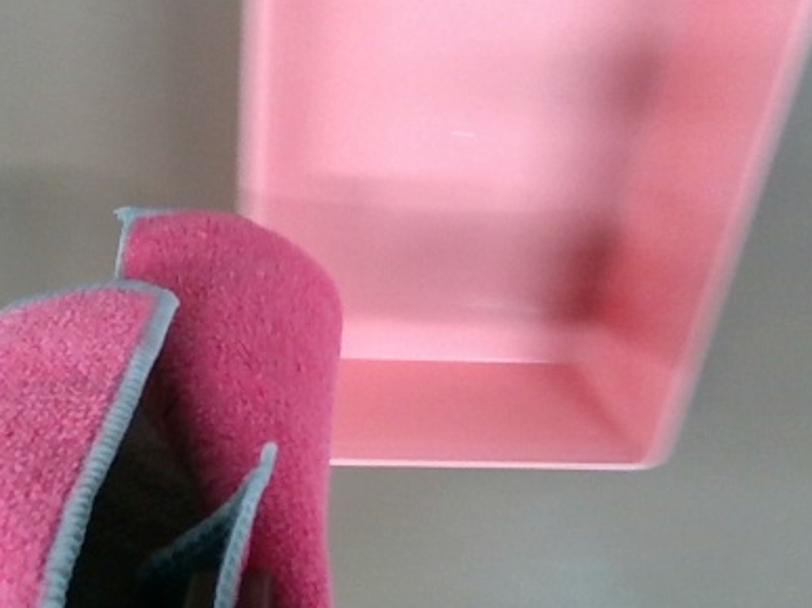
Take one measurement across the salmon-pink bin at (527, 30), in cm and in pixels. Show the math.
Real size ≈ 26.8 cm
Edges: (242, 143), (775, 143)
Size in the image = 775 - 242 = 533 px
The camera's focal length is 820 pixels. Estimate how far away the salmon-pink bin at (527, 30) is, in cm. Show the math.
Depth = focal length * real size / size in the image = 820 * 26.8 / 533 = 41.2 cm
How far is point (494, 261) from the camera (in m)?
0.51
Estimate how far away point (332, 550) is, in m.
0.62
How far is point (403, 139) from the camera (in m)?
0.47
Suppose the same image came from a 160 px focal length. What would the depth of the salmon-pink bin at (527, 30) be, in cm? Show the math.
Depth = focal length * real size / size in the image = 160 * 26.8 / 533 = 8.0 cm
